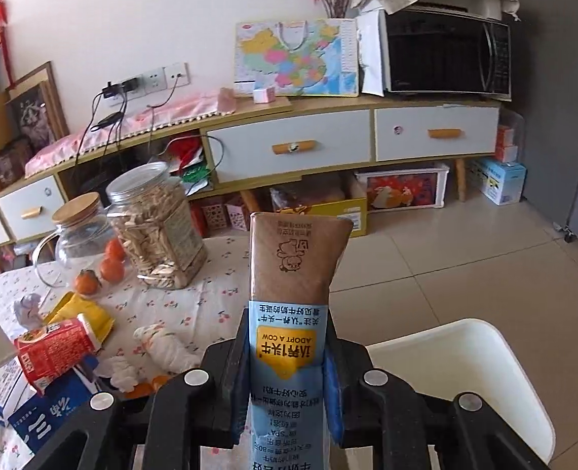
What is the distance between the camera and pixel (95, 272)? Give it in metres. 0.408 metres
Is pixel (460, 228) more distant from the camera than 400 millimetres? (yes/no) yes
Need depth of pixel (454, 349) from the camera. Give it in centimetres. 35.4 centimetres
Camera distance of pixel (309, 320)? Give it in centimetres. 9.1 centimetres
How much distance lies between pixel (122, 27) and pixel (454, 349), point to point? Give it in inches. 52.8 inches
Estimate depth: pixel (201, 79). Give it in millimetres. 1001 millimetres
